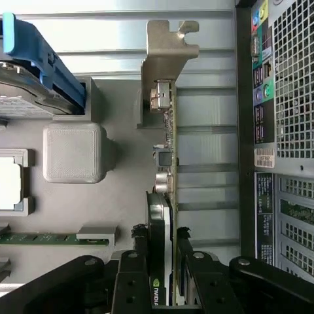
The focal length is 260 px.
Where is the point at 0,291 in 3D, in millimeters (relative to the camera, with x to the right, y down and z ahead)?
(-166, 142, 261)

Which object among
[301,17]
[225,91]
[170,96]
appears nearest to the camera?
[170,96]

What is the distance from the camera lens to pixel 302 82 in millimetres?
183

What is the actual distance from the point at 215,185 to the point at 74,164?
182 mm

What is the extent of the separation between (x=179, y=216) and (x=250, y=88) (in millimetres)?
147

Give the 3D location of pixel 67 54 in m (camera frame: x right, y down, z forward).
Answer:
(-0.092, -0.106, 0.262)

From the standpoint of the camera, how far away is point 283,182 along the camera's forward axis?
244 millimetres

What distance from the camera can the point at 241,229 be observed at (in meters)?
0.258

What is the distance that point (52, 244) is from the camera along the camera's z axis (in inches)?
8.94

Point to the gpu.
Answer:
(166,138)

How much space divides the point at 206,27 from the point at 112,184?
7.36 inches

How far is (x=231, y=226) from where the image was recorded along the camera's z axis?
0.270 m

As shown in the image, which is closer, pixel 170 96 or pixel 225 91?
pixel 170 96

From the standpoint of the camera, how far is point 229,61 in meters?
0.268

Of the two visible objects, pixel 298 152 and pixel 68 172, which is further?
pixel 298 152

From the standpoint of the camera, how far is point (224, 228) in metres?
0.270

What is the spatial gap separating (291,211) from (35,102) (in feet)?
0.743

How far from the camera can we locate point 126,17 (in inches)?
10.36
